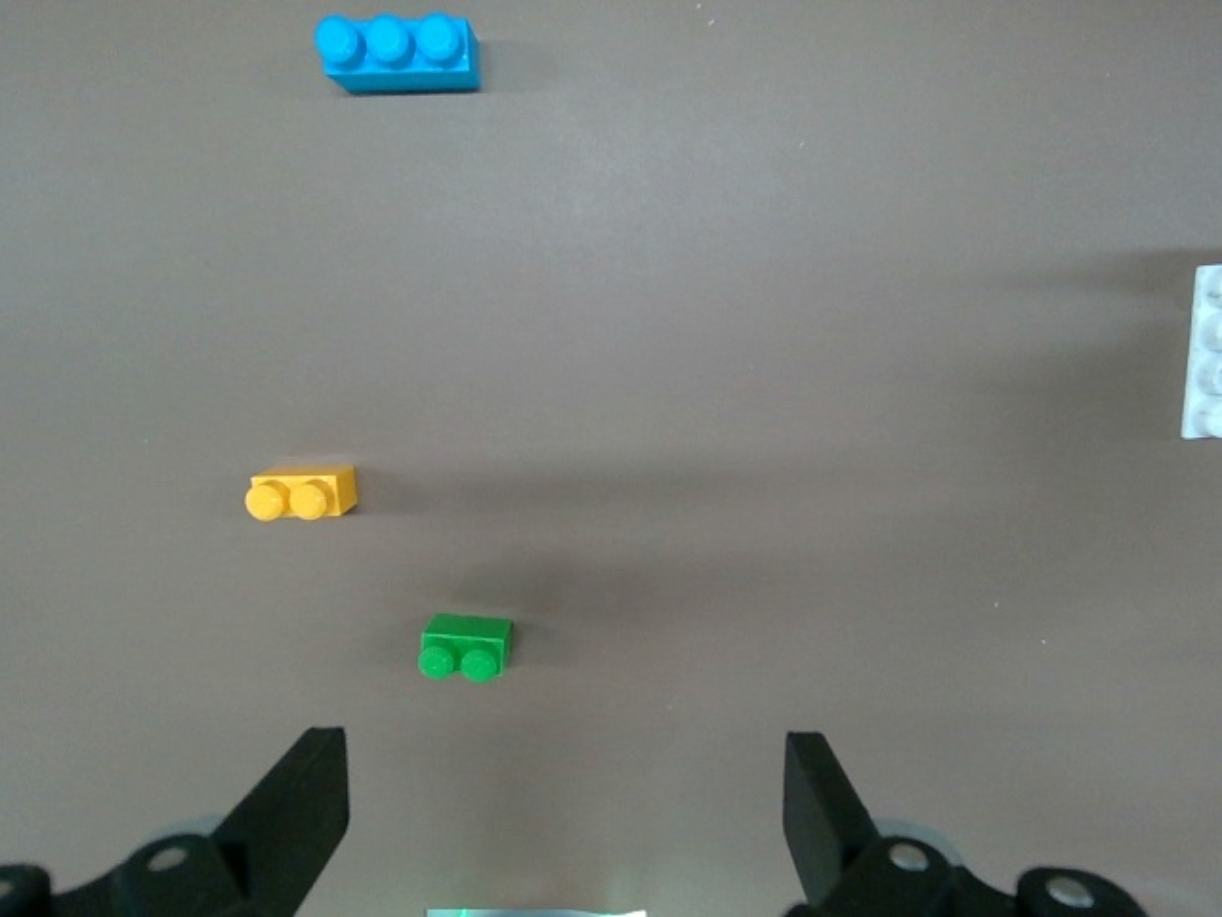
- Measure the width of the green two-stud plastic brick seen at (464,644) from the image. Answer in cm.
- approximately 6.7 centimetres
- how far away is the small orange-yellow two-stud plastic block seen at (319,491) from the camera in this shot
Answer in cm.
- approximately 52.2 centimetres
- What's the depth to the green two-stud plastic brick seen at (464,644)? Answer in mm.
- approximately 556 millimetres
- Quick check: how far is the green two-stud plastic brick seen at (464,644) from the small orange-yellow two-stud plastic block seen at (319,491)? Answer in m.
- approximately 0.154 metres
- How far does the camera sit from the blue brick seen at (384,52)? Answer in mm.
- approximately 459 millimetres
